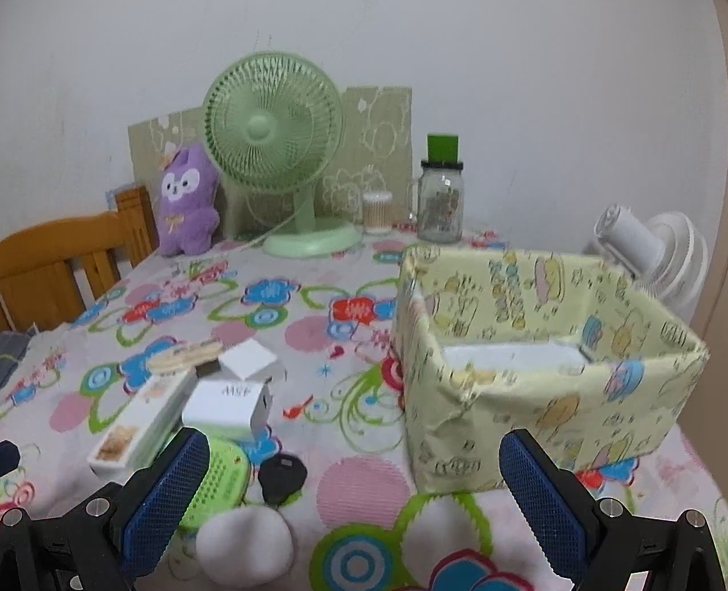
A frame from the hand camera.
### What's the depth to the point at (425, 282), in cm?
27.2

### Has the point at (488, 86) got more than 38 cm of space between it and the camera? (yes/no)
yes

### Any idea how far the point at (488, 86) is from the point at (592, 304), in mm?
531

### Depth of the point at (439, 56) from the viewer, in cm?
56.2

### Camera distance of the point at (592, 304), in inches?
11.0

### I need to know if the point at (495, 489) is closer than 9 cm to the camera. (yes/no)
no

